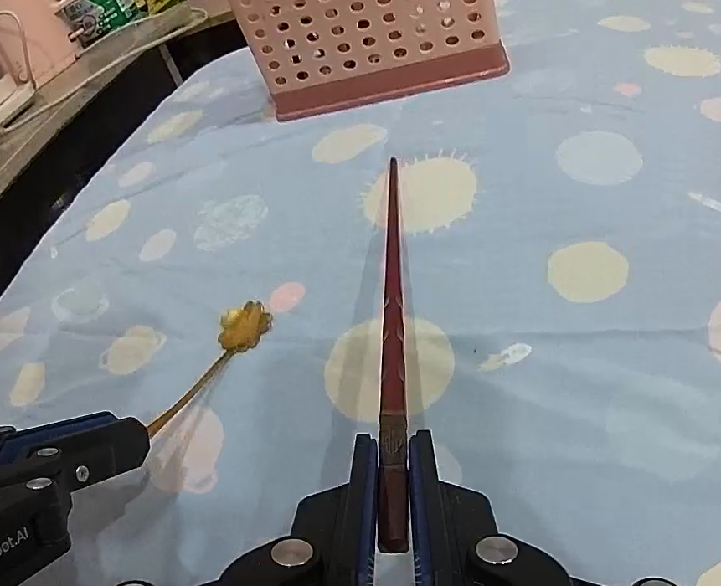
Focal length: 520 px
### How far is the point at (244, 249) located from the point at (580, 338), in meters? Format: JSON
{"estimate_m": 0.188}

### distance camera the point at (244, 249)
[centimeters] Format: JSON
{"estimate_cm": 29.0}

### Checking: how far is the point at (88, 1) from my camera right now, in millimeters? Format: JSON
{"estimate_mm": 725}

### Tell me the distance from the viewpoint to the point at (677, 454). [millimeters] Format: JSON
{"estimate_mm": 141}

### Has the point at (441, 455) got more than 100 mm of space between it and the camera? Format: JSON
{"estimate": true}

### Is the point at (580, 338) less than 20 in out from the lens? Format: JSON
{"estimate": true}

